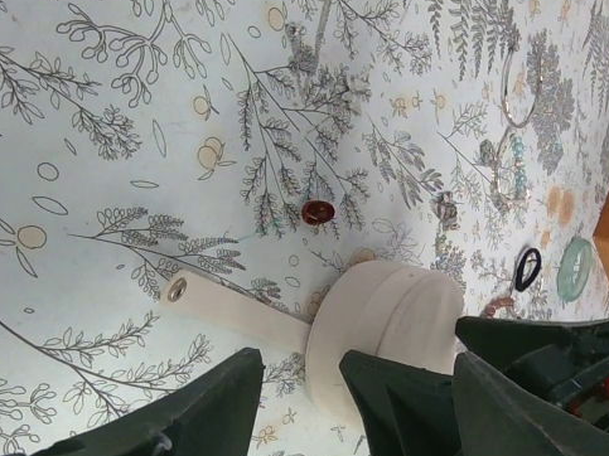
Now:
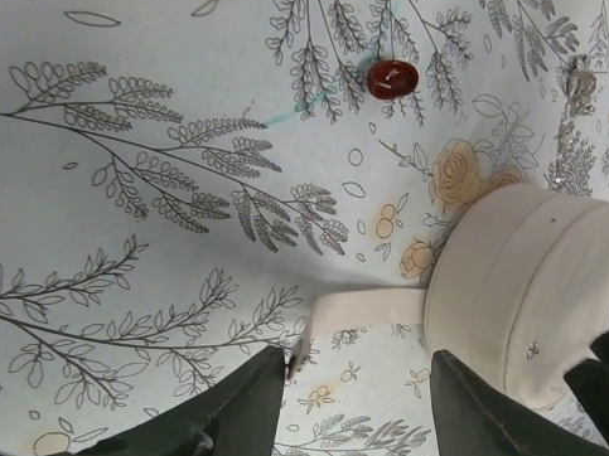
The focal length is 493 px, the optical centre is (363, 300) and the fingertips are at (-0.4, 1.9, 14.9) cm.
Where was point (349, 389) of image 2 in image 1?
[288, 430]
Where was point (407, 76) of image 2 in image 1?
[327, 209]
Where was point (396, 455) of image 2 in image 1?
out of view
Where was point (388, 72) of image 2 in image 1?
[314, 208]
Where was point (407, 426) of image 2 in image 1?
out of view
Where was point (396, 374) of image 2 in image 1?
[323, 420]
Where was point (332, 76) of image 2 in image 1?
[279, 210]
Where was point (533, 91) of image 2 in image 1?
[414, 215]
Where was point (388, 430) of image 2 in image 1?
out of view
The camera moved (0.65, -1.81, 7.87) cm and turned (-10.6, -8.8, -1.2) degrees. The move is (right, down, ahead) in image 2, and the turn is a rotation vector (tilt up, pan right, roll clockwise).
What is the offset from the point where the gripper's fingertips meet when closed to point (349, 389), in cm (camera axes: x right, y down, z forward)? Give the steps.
Same point in image 1: (288, 430)
Lens distortion: small
With the camera's turn undone = (288, 430) rotated by (10.6, 8.8, 1.2) degrees = (364, 334)
Shift in y = 334 - 389 = -55 px
Pixels from centre = 334 - 300 = 34 px
Depth = (focal length × move down - pixels from centre × move ahead) / shift = (493 × (-1.81) - 34 × 7.87) / (-55) = (-892.33 - 267.58) / (-55) = -1159.91 / (-55) = 21.1 cm
Right of the camera = (x - centre x) × depth / focal length = (349 - 363) × 21.1 / 493 = -0.6 cm
Down from the camera = (y - centre y) × depth / focal length = (389 - 300) × 21.1 / 493 = 3.8 cm
Offset = (right, down, depth) - fingertips = (-0.6, 3.8, 21.1) - (-0.4, 1.9, 14.9) = (-0.2, 1.9, 6.2) cm
Would the fingertips close on that exact spot? no
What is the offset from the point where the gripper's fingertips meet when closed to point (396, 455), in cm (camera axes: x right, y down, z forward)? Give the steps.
Same point in image 1: out of view, so can't triangulate
Depth ≈ 25.7 cm
Right of the camera = (x - centre x) × depth / focal length = (396 - 363) × 25.7 / 493 = 1.7 cm
Down from the camera = (y - centre y) × depth / focal length = (455 - 300) × 25.7 / 493 = 8.1 cm
Offset = (right, down, depth) - fingertips = (1.7, 8.1, 25.7) - (-0.4, 1.9, 14.9) = (2.1, 6.2, 10.8) cm
Would the fingertips close on that exact spot? no
